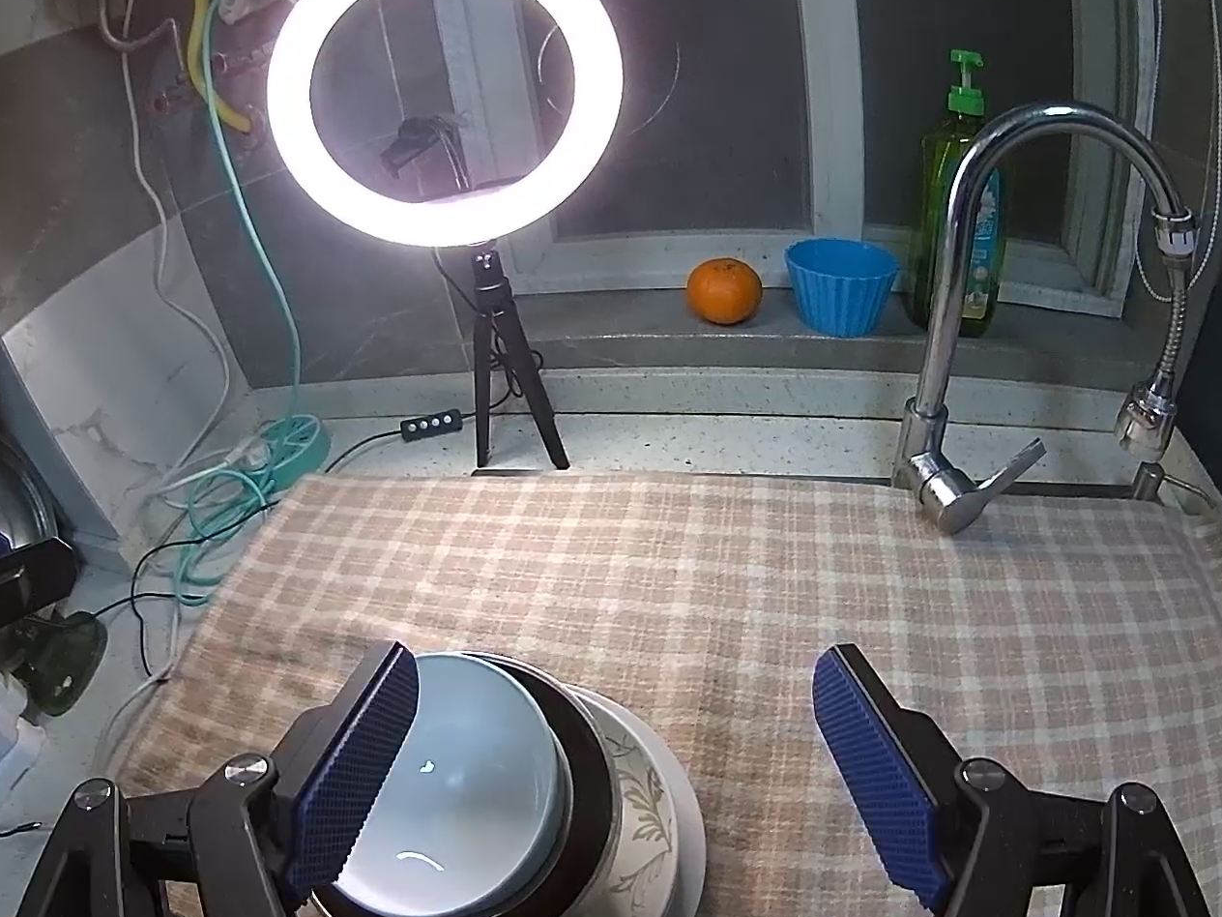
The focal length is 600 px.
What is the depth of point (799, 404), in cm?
58.2
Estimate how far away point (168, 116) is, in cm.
45.7
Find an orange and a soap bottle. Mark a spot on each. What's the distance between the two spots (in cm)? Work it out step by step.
Orange: at (719, 289), depth ~ 54.2 cm
Soap bottle: at (945, 145), depth ~ 40.8 cm
Offset across the image ~ 22.7 cm
Depth offset = 54.2 - 40.8 = 13.4 cm
Total distance = sqrt(offset across the image**2 + depth offset**2) = sqrt(22.7**2 + 13.4**2) = 26.4 cm
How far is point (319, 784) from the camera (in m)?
0.07
